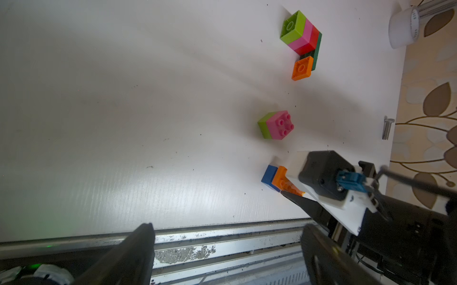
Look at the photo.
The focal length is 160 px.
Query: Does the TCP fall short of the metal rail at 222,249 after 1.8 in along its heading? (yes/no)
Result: Yes
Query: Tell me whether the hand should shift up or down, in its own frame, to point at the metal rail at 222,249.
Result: Down
